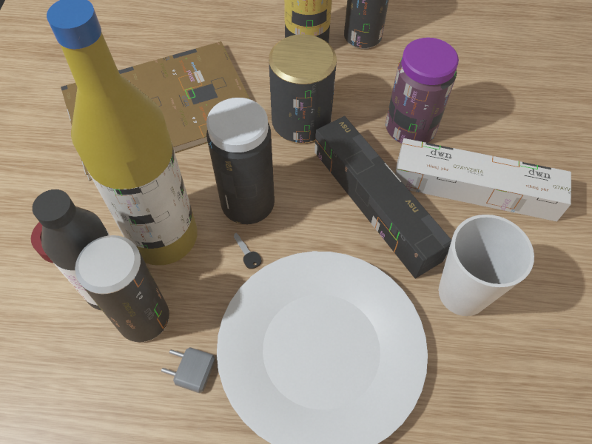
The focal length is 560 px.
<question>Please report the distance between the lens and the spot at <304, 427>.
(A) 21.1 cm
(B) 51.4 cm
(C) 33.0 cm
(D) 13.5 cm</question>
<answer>B</answer>
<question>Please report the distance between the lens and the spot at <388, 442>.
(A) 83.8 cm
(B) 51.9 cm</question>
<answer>B</answer>
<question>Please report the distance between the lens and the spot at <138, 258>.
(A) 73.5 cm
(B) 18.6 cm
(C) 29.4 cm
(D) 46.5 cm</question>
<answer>D</answer>
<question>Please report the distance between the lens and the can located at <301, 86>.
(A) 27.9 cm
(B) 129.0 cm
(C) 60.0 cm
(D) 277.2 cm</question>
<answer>C</answer>
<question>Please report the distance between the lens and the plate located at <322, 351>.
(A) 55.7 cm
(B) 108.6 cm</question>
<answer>A</answer>
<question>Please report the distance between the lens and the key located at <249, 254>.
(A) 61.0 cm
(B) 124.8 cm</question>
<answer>A</answer>
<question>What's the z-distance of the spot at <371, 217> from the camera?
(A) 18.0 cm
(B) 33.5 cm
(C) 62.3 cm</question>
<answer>C</answer>
